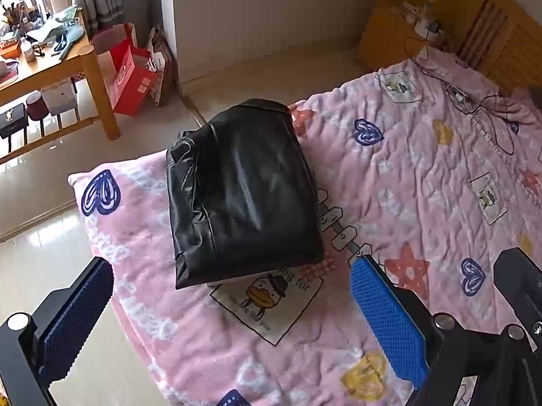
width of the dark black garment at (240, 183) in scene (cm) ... 31.3
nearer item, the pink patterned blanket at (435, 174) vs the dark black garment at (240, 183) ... dark black garment
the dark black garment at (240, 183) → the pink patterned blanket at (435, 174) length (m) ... 0.660
